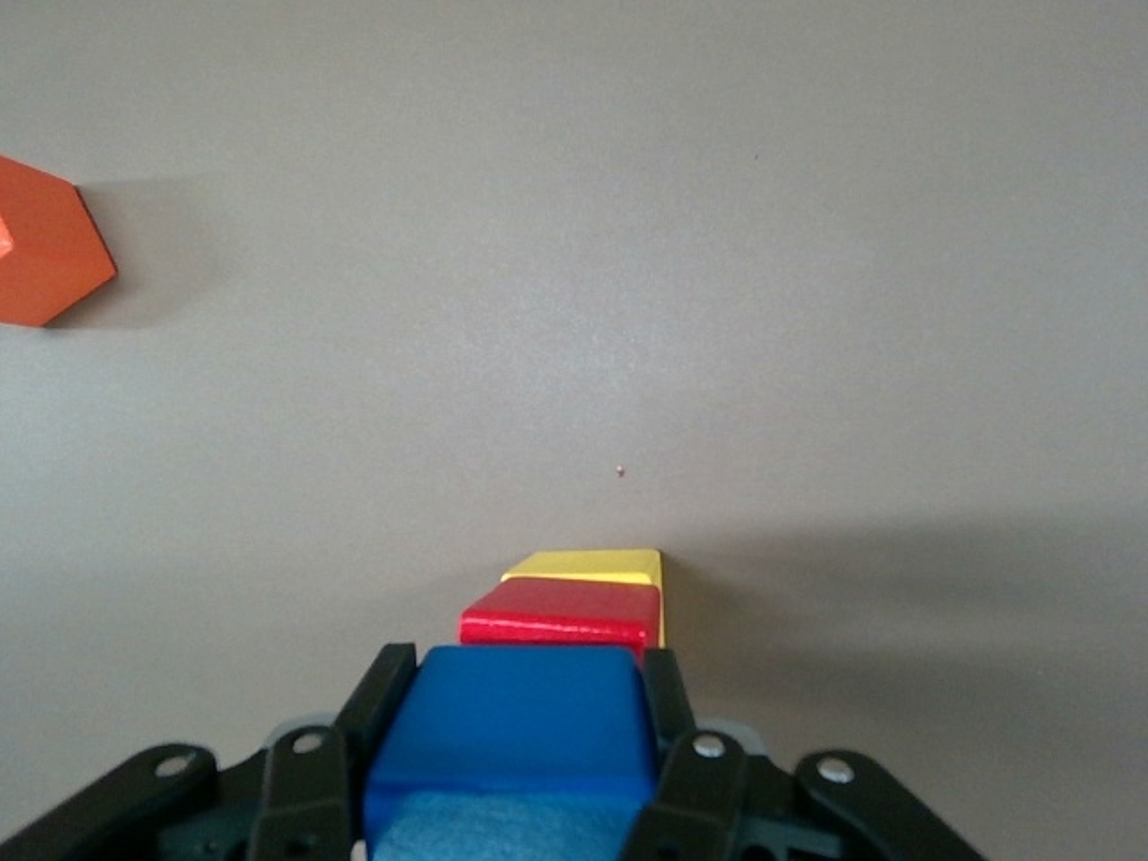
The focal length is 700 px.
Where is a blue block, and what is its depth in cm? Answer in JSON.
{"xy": [521, 725], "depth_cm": 12.8}
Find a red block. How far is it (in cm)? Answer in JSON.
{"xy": [535, 610], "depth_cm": 17.9}
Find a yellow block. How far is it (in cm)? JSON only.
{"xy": [607, 565], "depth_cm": 24.1}
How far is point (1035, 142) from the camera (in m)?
0.242
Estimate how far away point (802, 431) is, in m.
0.257
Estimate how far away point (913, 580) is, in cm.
25.0
